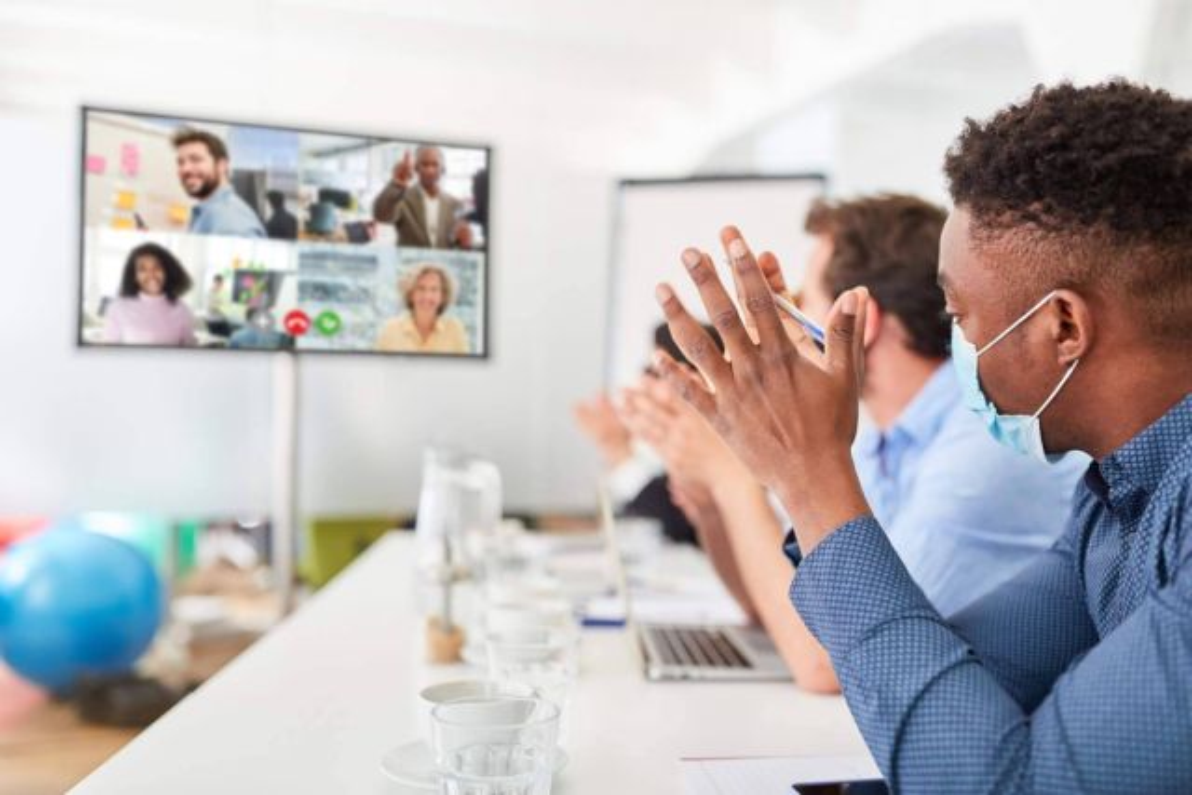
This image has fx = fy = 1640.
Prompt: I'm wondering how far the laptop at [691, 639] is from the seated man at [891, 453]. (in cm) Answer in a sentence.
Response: The distance of the seated man at [891, 453] from the laptop at [691, 639] is about 38 centimetres.

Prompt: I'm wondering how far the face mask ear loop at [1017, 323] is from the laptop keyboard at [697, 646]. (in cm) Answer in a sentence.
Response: The distance of the laptop keyboard at [697, 646] from the face mask ear loop at [1017, 323] is about 71 centimetres.

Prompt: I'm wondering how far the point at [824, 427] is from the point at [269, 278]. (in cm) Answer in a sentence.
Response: The distance of the point at [269, 278] from the point at [824, 427] is about 72 centimetres.

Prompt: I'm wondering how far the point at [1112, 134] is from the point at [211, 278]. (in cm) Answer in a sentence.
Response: The distance of the point at [211, 278] from the point at [1112, 134] is about 100 centimetres.

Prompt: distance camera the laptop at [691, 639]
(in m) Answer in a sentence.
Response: The camera is separated from the laptop at [691, 639] by 2.13 metres.

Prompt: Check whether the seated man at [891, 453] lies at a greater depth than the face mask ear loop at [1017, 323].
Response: yes

